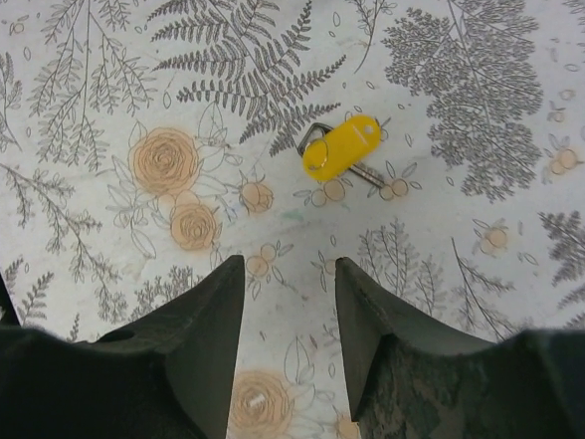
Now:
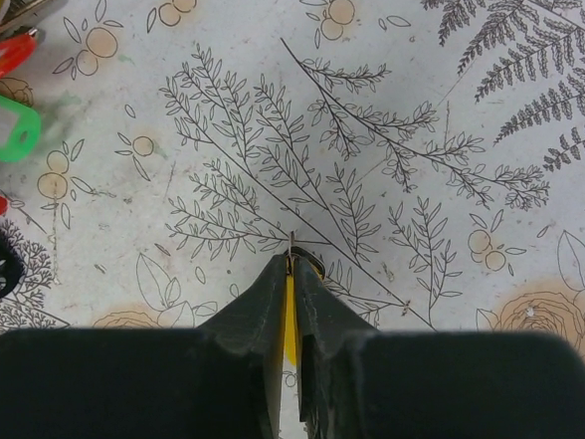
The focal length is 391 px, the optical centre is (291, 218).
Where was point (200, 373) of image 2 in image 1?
on the gripper
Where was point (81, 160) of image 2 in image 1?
[285, 258]
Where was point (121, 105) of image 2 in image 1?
[329, 234]
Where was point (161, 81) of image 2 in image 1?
[363, 231]
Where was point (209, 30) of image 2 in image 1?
[408, 213]
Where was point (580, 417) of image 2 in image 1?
on the gripper
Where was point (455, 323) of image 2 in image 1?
out of view
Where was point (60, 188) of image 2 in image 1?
[261, 270]
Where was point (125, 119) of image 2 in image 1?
[328, 245]
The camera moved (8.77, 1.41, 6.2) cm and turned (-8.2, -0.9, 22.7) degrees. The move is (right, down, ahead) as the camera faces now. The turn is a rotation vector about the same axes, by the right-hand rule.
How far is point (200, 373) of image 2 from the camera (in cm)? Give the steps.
Match in image 1: it moves with the camera, so can't triangulate
Depth ≈ 3.5 cm
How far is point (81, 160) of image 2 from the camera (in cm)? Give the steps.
Match in image 1: (285, 258)
Lens distortion: small
Corrected for the turn = (285, 258) rotated by (8.2, 0.9, -22.7) degrees = (296, 201)
Parallax in x = 296 − 81 = 215 px
Pixels from centre = 296 − 291 = 5 px
Depth = (focal length × move right − pixels from centre × move ahead) / parallax = (391 × 8.77 − 5 × 6.2) / 215 = (3429.07 − 31) / 215 = 3398.07 / 215 = 15.8 cm
